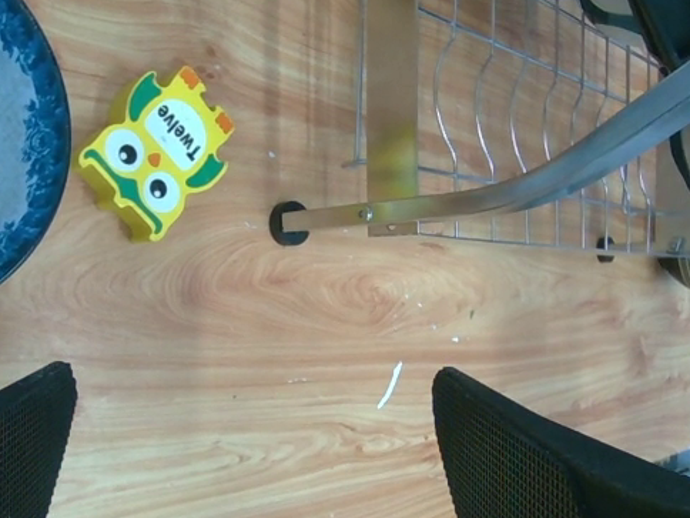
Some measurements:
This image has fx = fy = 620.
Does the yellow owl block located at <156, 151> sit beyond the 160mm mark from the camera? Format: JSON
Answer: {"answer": true}
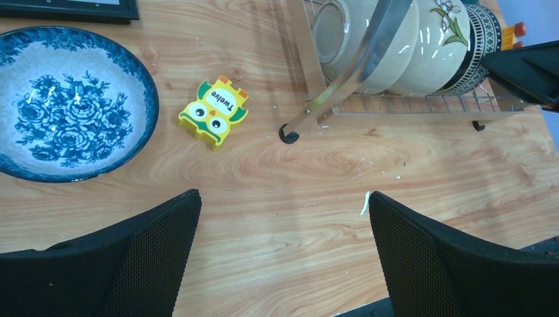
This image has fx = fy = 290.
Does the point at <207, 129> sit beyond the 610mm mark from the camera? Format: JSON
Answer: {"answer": false}
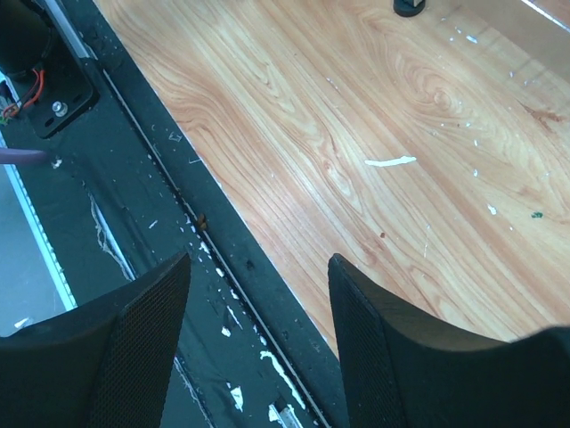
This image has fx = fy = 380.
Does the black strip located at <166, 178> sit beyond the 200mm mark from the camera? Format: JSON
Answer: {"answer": true}
